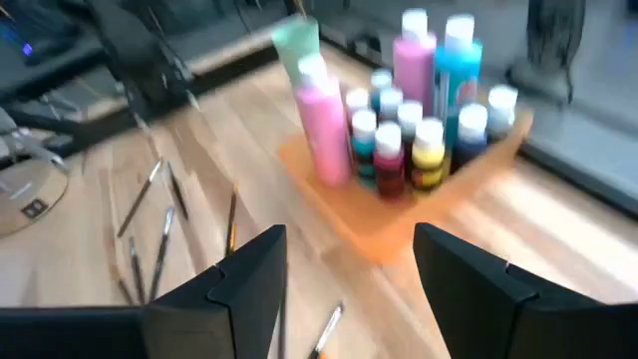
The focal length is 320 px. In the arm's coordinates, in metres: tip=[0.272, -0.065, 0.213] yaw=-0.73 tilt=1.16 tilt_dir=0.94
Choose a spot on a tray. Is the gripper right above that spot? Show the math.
Tray: pixel (373, 222)
Going straight down, the gripper lands: below the image
Gap right in the image ~ -0.005 m
Gap up in the image ~ 0.172 m
Image right, in the arm's axes = (cos(yaw), sin(yaw)) = (cos(-0.73), sin(-0.73)) = (0.745, -0.667)
Image up, in the arm's axes = (-sin(yaw), cos(yaw)) = (0.667, 0.745)
Move = gap right * image right + gap up * image up = -0.005 * (0.745, -0.667) + 0.172 * (0.667, 0.745) = (0.111, 0.131) m
Target = tip + move = (0.272, -0.065) + (0.111, 0.131) = (0.383, 0.066) m
Length of the move = sqrt(0.111**2 + 0.131**2) = 0.172 m
Lined up (within 0.02 m)? 0.172 >= 0.02, so no
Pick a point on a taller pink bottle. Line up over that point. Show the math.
Taller pink bottle: pixel (415, 44)
Going straight down, the gripper lands: below the image
Gap right in the image ~ 0.075 m
Gap up in the image ~ 0.300 m
Image right, in the arm's axes = (cos(yaw), sin(yaw)) = (cos(-0.73), sin(-0.73)) = (0.745, -0.667)
Image up, in the arm's axes = (-sin(yaw), cos(yaw)) = (0.667, 0.745)
Move = gap right * image right + gap up * image up = 0.075 * (0.745, -0.667) + 0.300 * (0.667, 0.745) = (0.256, 0.173) m
Target = tip + move = (0.272, -0.065) + (0.256, 0.173) = (0.528, 0.108) m
Length of the move = sqrt(0.256**2 + 0.173**2) = 0.309 m
Lined up before the move (within 0.02 m)? 0.309 >= 0.02, so no
